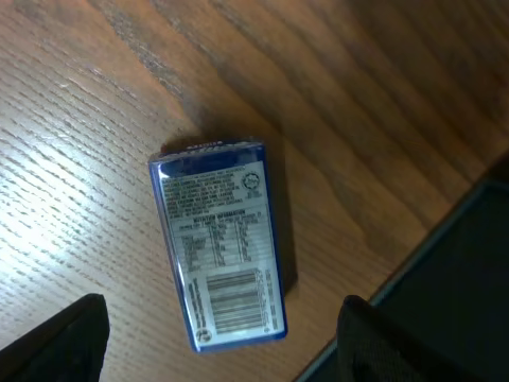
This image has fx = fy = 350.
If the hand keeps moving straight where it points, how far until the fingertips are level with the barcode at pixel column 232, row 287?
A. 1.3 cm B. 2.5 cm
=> B
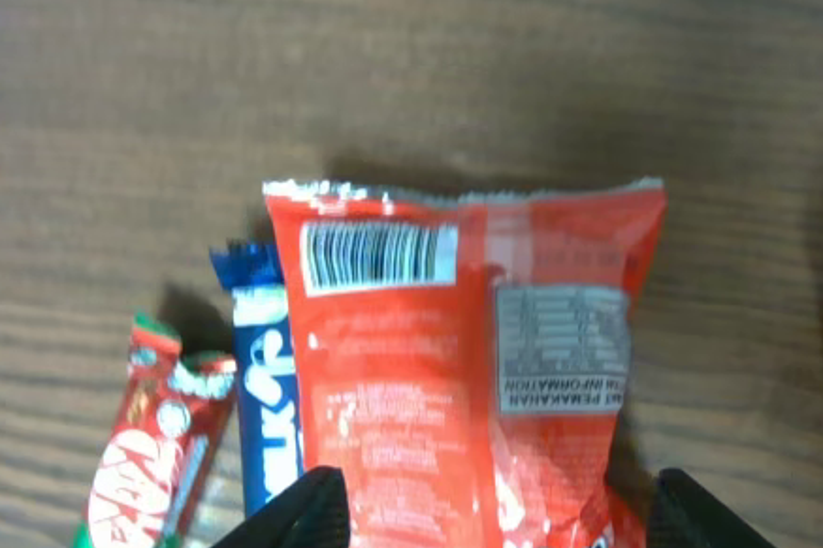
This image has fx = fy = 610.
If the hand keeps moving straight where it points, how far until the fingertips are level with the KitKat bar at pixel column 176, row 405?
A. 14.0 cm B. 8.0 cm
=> B
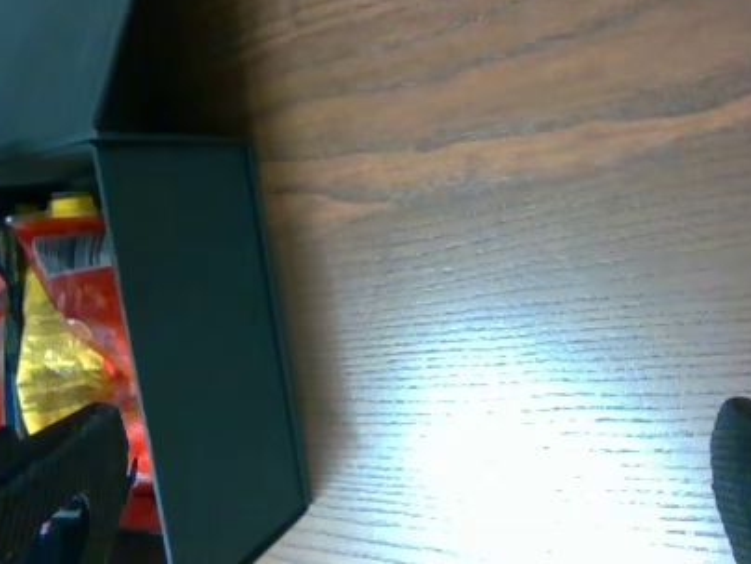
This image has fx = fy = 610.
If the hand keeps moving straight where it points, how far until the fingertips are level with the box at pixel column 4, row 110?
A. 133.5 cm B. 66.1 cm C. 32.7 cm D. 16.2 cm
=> D
